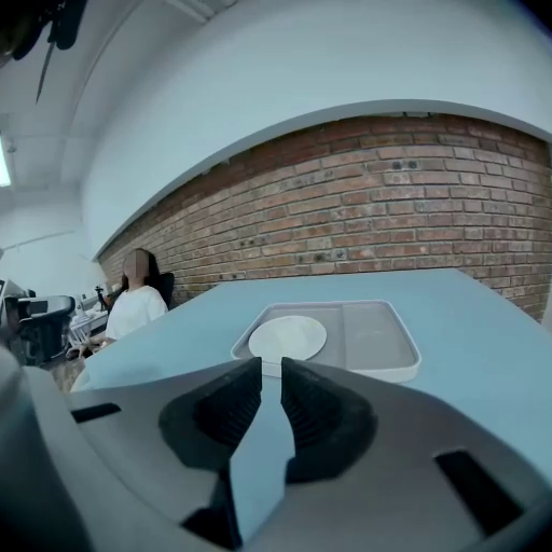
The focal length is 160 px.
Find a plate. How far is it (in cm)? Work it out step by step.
Position in the image: (299, 337)
Endpoints: (249, 345), (326, 333)
Apparent size = √((326 - 249)² + (345 - 333)²) = 78 px
Real size ≈ 15.9 cm
Depth = focal length × real size / apparent size = 160 × 15.9 / 78 = 32.6 cm
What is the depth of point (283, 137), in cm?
62.8
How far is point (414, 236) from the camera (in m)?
0.55
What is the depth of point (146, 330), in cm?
50.9
